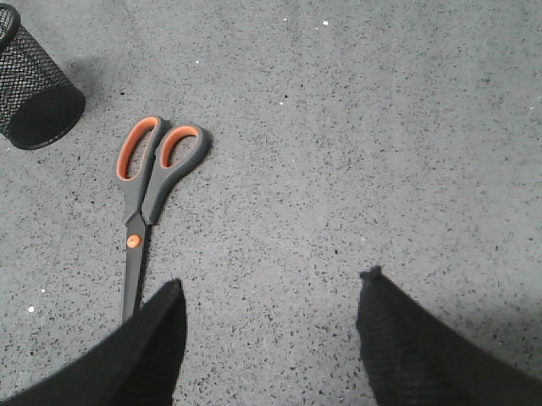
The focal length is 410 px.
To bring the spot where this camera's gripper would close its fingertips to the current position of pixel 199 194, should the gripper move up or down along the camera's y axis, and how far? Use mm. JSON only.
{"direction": "up", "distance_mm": 31}

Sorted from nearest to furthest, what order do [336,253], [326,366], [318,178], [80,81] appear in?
[326,366], [336,253], [318,178], [80,81]

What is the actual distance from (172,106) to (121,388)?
0.348 metres

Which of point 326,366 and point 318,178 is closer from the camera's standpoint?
point 326,366

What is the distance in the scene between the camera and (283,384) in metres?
0.239

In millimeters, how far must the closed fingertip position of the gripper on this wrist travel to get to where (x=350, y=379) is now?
142

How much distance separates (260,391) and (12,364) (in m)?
0.177

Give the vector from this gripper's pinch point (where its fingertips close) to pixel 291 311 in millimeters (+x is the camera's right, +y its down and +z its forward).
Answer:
(10, 42, 143)

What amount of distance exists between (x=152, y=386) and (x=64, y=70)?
464 mm

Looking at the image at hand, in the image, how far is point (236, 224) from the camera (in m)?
0.303

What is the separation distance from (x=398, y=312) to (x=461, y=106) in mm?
265

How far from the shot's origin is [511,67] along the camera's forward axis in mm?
321

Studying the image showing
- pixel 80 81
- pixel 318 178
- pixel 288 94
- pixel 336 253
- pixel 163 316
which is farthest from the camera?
pixel 80 81

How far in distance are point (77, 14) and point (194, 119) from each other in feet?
0.904

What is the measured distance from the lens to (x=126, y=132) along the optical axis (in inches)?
15.14

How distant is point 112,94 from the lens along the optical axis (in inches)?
16.53

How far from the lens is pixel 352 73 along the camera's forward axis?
1.171ft

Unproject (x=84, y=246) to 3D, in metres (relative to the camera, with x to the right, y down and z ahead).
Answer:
(-0.148, 0.041, 0.325)

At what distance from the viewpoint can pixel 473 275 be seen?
246 millimetres

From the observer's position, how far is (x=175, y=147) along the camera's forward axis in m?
0.359

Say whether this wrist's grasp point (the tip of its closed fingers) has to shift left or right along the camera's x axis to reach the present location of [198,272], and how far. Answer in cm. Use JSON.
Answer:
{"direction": "left", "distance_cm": 5.4}

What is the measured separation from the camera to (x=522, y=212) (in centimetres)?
25.9

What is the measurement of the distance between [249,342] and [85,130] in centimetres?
26.6

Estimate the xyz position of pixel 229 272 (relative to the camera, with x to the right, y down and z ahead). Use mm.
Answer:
(-31, 54, 285)

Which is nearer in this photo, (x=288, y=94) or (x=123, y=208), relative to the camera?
(x=123, y=208)

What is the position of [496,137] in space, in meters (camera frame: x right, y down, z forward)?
(0.155, -0.040, 0.291)

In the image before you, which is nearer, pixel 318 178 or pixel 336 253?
pixel 336 253
